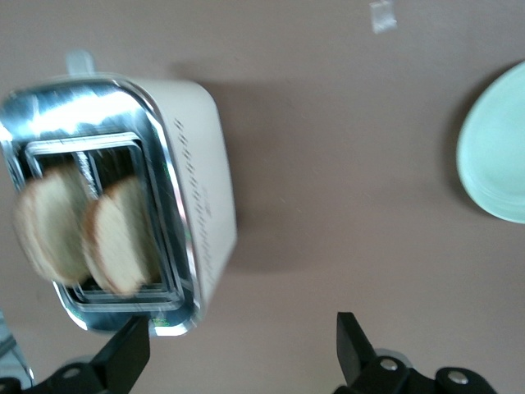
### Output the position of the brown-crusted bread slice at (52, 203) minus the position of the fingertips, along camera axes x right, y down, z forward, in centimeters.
-16.6, -6.0, 9.7

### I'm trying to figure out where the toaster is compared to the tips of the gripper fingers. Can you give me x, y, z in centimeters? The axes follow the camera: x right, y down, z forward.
-10.3, -11.9, 8.1

